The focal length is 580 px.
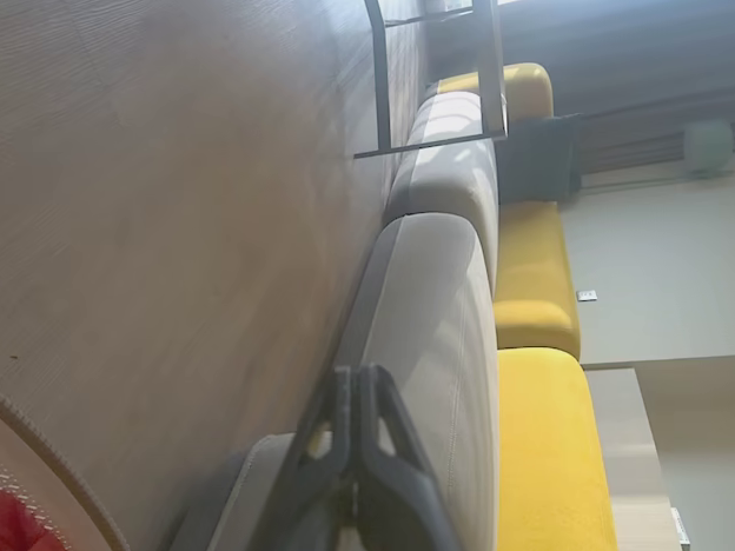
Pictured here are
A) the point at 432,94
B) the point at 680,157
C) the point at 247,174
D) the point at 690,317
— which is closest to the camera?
the point at 247,174

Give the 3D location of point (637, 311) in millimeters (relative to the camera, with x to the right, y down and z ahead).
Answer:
(1332, 176, 2829)

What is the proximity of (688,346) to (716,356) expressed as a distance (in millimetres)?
118

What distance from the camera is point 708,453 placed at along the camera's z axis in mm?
2486

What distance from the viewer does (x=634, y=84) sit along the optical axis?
12.677ft

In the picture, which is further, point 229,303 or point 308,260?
point 308,260

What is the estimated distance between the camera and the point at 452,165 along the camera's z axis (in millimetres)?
2193

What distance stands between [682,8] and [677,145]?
2.862ft

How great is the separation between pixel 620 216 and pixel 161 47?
3341mm

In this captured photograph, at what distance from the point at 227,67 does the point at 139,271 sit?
1.652 ft

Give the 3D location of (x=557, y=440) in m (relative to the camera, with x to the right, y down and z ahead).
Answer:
(0.605, 0.528, 1.807)

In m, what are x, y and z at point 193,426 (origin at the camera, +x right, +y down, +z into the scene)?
(-0.262, 0.227, 0.852)

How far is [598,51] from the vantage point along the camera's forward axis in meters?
3.799

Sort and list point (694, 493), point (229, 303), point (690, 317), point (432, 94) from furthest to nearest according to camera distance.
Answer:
1. point (432, 94)
2. point (690, 317)
3. point (694, 493)
4. point (229, 303)

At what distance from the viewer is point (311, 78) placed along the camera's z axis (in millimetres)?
1543

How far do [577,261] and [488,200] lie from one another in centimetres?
124.1

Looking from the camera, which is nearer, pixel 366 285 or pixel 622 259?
pixel 366 285

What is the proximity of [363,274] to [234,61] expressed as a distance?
801mm

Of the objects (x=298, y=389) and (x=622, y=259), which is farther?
(x=622, y=259)

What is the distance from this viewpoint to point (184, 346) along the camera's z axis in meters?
0.862

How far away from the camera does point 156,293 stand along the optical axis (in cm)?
81.3

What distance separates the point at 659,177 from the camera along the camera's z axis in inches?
158.11

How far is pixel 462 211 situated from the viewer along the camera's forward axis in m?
2.060
